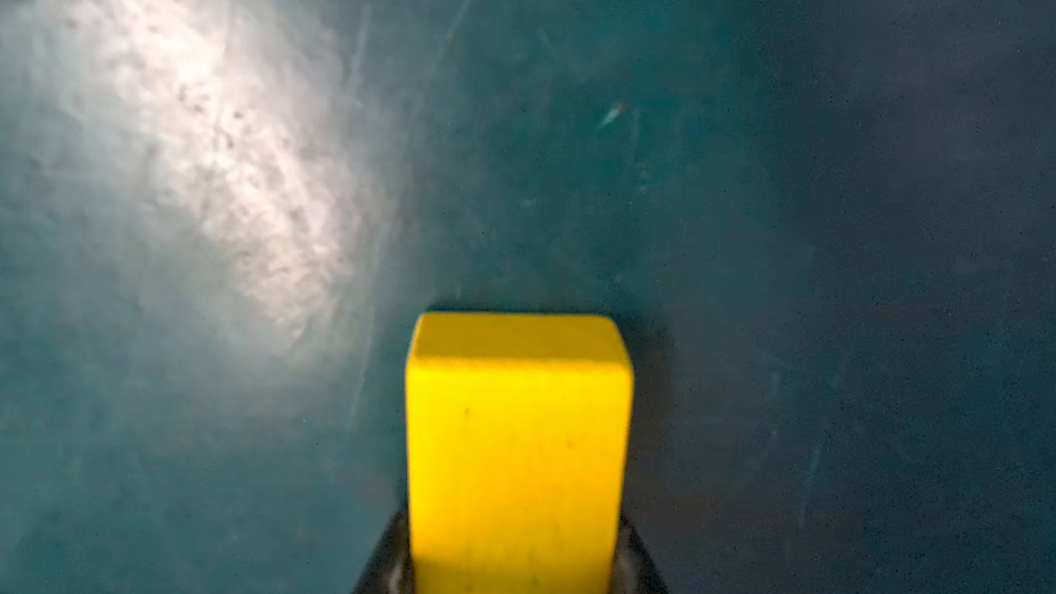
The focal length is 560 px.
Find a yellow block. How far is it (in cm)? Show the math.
Location: (517, 382)
Edge pixels: (410, 510), (618, 514)
Size in the image = sqrt((618 - 410)^2 + (514 - 510)^2) = 208 px
True size: about 2.8 cm
Distance from the camera = focal length * true size / size in the image = 560 * 2.8 / 208 = 7.5 cm
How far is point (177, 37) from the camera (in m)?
0.07
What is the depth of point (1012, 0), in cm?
7.0
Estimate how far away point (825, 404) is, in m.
0.09
